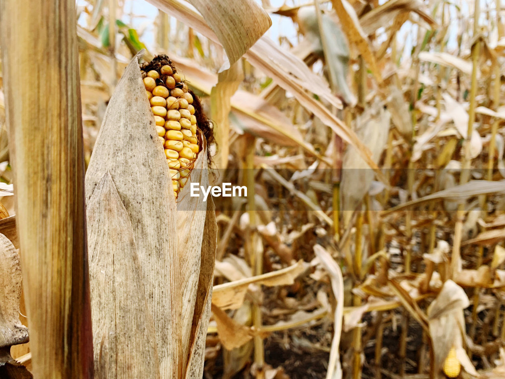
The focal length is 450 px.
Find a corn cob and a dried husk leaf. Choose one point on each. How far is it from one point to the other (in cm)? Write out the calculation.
Corn cob: pixel (172, 117), depth ≈ 34.5 cm
Dried husk leaf: pixel (193, 247), depth ≈ 32.5 cm
Gap across the image ≈ 9.8 cm
Depth gap = 34.5 − 32.5 = 2.0 cm
Distance = √(gap across the image² + depth gap²) = √(9.8² + 2.0²) = 10.0 cm
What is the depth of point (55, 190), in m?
0.240
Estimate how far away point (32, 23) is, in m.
0.233
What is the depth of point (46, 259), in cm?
23.8
